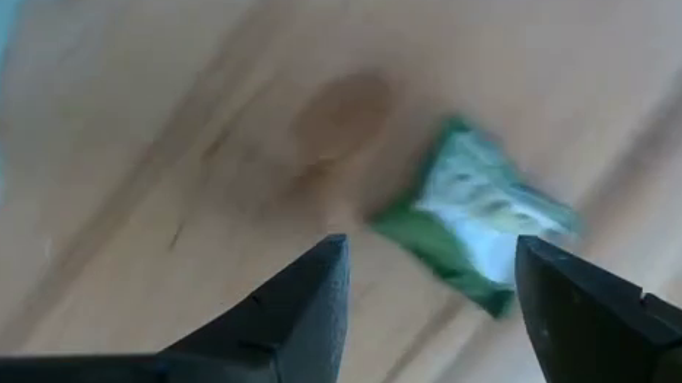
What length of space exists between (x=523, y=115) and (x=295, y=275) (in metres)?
0.07

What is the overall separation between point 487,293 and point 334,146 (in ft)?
0.19

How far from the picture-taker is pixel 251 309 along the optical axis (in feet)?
0.24

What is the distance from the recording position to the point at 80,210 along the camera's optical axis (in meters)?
0.10

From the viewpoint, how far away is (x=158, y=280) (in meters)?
0.11

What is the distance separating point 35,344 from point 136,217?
3.5 centimetres

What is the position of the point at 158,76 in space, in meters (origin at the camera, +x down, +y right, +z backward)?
(-0.024, -0.037, -0.101)

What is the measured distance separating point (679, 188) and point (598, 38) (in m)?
0.05

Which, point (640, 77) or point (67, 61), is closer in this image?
point (67, 61)

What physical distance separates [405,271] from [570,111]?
0.198 feet

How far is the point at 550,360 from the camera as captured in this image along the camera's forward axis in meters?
0.09

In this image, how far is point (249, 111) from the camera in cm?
10.6

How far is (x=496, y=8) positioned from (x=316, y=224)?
0.07 metres

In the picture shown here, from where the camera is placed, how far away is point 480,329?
0.424ft

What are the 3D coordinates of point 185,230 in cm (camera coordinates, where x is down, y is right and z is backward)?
(0.9, -3.4, -11.0)

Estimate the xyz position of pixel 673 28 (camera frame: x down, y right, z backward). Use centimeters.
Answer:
(-4.4, 9.1, -11.7)

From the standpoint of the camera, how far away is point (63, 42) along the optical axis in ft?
0.32

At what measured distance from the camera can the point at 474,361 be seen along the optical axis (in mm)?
131

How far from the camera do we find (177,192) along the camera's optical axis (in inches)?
4.23
